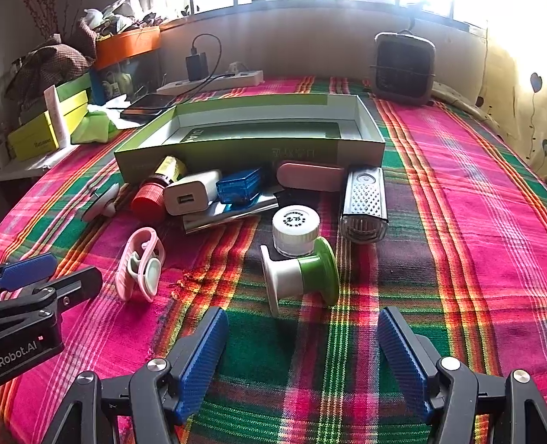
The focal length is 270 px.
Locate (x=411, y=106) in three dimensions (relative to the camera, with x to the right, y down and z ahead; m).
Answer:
(0.236, -0.212, 0.394)

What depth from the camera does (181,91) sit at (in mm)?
538

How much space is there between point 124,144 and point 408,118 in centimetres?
36.5

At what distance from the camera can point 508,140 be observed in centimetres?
38.7

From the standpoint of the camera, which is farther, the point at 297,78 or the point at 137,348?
the point at 297,78

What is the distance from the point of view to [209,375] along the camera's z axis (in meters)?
0.085

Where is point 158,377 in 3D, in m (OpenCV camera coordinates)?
(-0.036, 0.046, 0.065)

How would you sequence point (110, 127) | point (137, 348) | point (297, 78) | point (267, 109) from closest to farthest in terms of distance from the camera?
1. point (137, 348)
2. point (267, 109)
3. point (110, 127)
4. point (297, 78)

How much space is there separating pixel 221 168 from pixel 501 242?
228mm

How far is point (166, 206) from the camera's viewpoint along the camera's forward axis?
171mm

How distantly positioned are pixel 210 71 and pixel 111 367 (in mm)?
747

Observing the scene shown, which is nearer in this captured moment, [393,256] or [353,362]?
[353,362]

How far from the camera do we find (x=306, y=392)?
92mm

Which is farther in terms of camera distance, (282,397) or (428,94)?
(428,94)

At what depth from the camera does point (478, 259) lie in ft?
0.431

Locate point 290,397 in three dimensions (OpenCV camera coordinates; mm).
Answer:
(6, 71, 91)

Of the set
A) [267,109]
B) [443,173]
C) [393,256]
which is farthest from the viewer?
[267,109]

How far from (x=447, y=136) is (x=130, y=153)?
371 mm

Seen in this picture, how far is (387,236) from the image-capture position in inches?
6.16

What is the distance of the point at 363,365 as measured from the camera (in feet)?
0.320

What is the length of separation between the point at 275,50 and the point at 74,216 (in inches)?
23.69

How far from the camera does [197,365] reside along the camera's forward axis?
0.254 ft

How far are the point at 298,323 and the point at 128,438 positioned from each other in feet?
0.330
